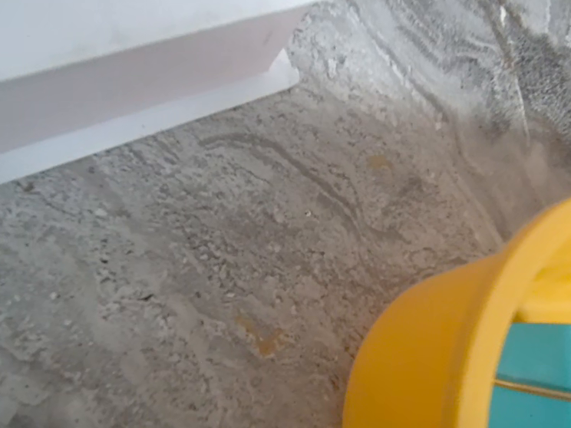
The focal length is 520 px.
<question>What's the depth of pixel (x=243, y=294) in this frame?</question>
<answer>5.1 inches.</answer>
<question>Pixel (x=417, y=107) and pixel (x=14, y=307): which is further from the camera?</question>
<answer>Pixel (x=417, y=107).</answer>
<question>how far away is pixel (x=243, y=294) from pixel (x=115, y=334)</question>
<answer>1.2 inches.</answer>
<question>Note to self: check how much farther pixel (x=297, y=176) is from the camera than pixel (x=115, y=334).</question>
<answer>0.9 inches.</answer>
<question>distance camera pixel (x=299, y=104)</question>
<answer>5.8 inches.</answer>
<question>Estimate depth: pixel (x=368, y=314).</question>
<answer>5.6 inches.</answer>
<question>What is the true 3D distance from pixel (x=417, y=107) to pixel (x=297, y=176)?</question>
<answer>1.9 inches.</answer>
